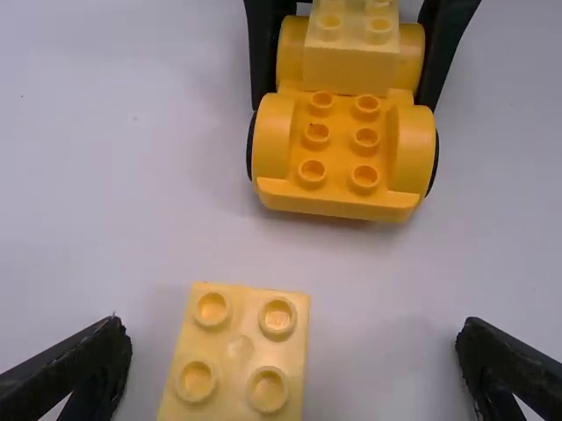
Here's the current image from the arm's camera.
I'd like the distance from the camera to point column 68, row 100.
a) 31.0 cm b) 15.8 cm
b)
is point column 389, row 67 closer than 20 cm to the camera
a) No b) Yes
b)
Which of point column 367, row 259 and point column 476, row 74 is at the front, depth-wise?
a) point column 367, row 259 b) point column 476, row 74
a)
